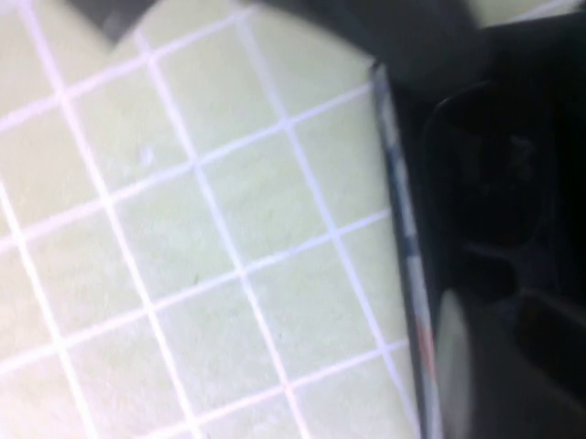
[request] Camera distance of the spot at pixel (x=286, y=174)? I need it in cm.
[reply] 21.7 cm
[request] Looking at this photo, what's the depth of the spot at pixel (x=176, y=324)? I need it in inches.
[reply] 8.6 in
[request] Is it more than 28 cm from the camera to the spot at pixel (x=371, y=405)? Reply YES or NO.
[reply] NO
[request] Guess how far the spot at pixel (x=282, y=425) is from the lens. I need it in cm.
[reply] 21.4 cm
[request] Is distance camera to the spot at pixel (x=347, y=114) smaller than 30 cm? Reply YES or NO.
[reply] YES
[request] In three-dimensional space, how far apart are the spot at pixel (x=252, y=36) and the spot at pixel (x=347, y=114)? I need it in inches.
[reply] 1.9 in
